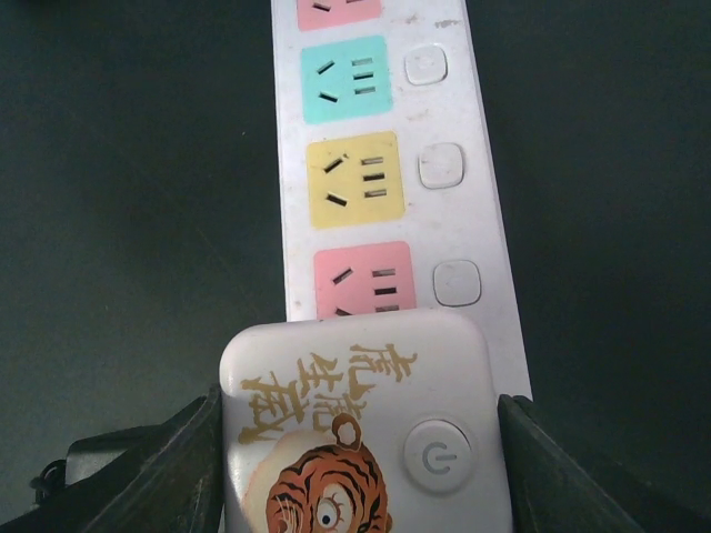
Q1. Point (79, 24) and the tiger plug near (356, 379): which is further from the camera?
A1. point (79, 24)

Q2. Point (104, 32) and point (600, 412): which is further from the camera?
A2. point (104, 32)

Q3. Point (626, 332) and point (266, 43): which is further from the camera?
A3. point (266, 43)

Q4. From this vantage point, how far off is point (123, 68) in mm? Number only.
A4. 222

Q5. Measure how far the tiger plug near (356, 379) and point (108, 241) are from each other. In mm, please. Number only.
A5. 167

